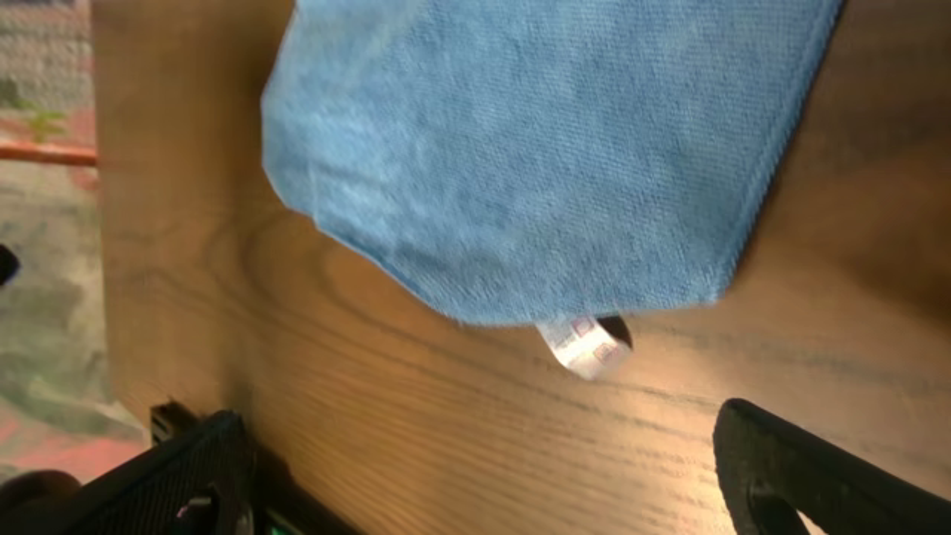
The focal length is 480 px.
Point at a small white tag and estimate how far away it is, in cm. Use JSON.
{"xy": [589, 351], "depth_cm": 16.6}
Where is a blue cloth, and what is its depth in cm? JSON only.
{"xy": [526, 143], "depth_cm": 19.0}
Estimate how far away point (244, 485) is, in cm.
9.7
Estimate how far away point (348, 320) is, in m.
0.28
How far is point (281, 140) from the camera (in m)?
0.30
